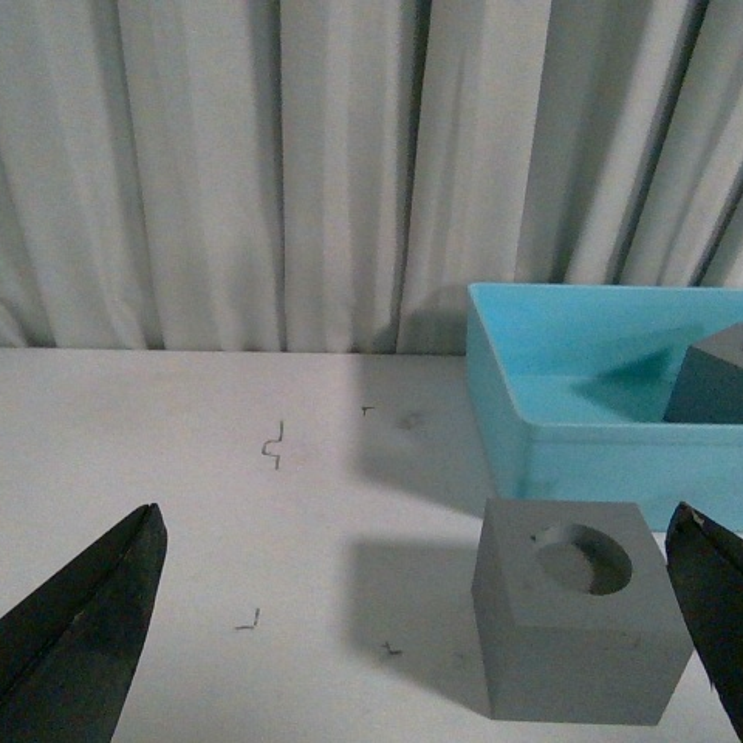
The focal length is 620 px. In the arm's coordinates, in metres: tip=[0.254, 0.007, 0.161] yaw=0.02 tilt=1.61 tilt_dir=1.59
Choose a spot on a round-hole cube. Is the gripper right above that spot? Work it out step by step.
Round-hole cube: at (576, 627)
Spot straight below the gripper: below the picture
Gap right in the picture: about 0.105 m
Gap up in the picture: about 0.121 m
Picture right, in the arm's axes = (cos(yaw), sin(yaw)) = (cos(0.02), sin(0.02)) = (1.000, 0.020)
Picture up, in the arm's axes = (-sin(yaw), cos(yaw)) = (-0.020, 1.000)
Move = gap right * picture right + gap up * picture up = 0.105 * (1.000, 0.020) + 0.121 * (-0.020, 1.000) = (0.103, 0.123) m
Target = tip + move = (0.254, 0.007) + (0.103, 0.123) = (0.357, 0.130) m
Distance to move = sqrt(0.103^2 + 0.123^2) = 0.160 m
Lined up (within 0.02 m)? 0.160 >= 0.02, so no
